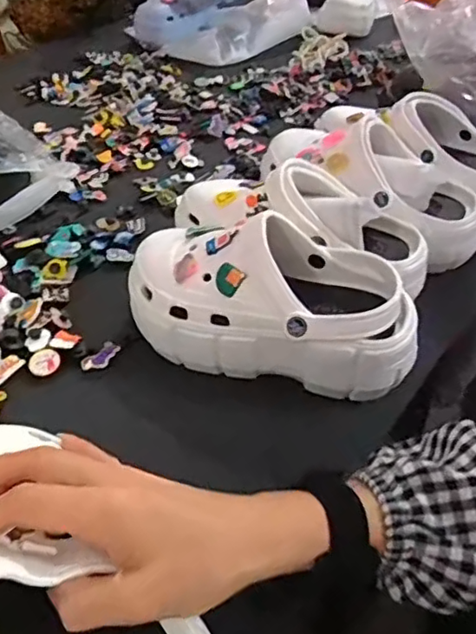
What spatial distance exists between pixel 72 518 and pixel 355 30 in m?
1.15

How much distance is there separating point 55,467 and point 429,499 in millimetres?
201

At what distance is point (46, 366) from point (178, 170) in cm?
35.9

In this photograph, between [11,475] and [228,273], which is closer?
[11,475]

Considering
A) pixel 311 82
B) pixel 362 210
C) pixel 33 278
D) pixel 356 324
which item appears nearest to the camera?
pixel 356 324

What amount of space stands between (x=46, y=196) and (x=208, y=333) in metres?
0.33

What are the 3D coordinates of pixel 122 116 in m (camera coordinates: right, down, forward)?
(-0.170, -0.296, 0.842)

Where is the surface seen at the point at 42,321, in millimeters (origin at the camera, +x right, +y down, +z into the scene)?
(-177, 3, 545)

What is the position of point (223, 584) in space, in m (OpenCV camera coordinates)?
(-0.007, 0.125, 0.296)

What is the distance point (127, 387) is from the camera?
1.672 feet

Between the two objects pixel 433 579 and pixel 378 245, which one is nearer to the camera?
pixel 433 579

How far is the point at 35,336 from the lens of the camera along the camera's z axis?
52.7 centimetres

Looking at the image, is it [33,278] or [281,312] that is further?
[33,278]

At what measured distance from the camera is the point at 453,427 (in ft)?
1.20

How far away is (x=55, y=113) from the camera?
90.1cm

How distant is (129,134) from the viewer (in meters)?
0.81

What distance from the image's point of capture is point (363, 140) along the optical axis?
23.23 inches

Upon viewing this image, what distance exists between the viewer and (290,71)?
979 millimetres

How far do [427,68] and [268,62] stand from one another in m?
0.37

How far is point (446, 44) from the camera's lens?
30.88 inches

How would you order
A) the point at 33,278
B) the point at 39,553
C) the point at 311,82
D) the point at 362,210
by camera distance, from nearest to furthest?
the point at 39,553 < the point at 362,210 < the point at 33,278 < the point at 311,82

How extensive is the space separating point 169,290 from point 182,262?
1.02 inches

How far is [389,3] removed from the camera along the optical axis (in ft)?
4.04
